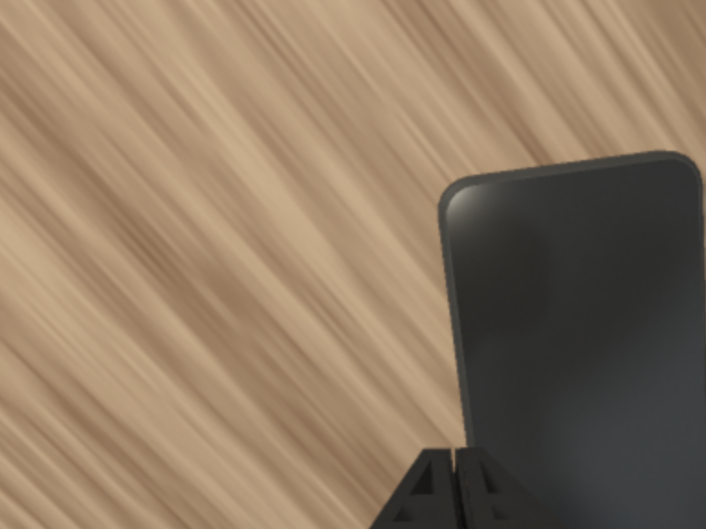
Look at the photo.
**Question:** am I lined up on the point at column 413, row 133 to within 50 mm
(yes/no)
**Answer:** No

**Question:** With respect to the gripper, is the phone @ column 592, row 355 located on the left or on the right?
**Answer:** Right

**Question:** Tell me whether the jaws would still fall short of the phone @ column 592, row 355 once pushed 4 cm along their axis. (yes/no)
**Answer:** No

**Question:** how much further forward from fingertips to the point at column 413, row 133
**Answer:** Approx. 1.4 in

